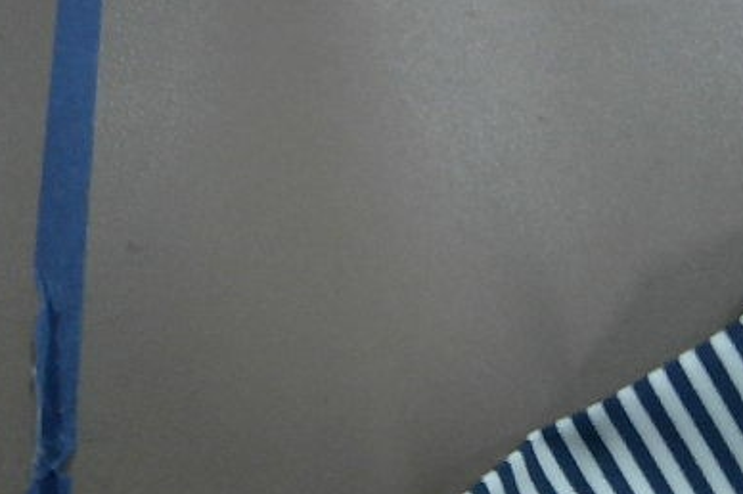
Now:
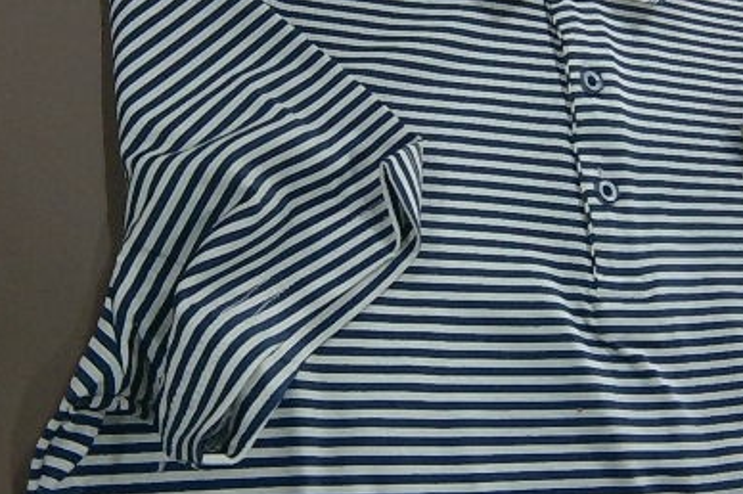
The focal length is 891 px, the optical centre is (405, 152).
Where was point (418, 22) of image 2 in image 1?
out of view
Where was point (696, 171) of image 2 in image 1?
out of view
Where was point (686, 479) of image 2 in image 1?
out of view
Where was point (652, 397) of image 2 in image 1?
out of view
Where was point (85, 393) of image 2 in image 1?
out of view
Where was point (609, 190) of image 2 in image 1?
out of view
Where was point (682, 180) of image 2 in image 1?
out of view
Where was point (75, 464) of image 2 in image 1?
out of view
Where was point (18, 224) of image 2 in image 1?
out of view
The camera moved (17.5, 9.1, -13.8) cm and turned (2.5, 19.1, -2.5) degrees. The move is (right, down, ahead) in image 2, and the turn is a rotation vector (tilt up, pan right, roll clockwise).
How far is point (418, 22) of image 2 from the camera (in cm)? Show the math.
Match in image 1: out of view, so can't triangulate
Depth ≈ 38.8 cm
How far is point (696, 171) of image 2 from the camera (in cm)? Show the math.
Match in image 1: out of view, so can't triangulate
Depth ≈ 40.4 cm
